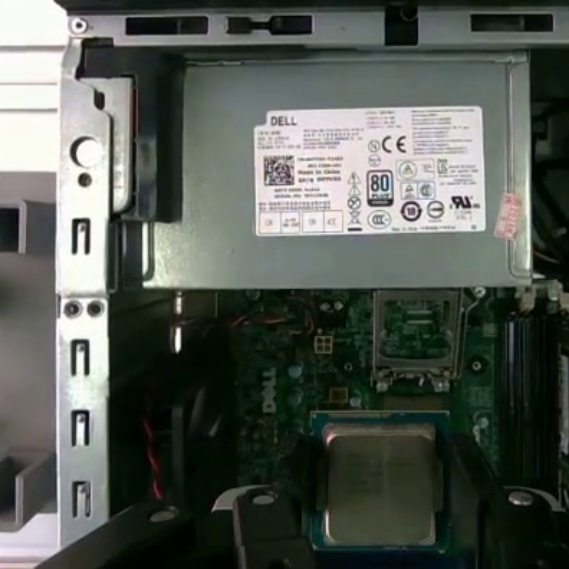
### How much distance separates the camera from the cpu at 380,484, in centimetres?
I'd estimate 14.9 centimetres.

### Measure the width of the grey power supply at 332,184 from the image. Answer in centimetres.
Just about 7.8 centimetres.

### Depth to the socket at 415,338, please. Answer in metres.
About 0.332 metres.

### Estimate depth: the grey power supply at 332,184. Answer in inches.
I'd say 7.6 inches.

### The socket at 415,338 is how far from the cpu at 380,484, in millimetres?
Roughly 186 millimetres.

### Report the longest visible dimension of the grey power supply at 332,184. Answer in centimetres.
About 11.7 centimetres.

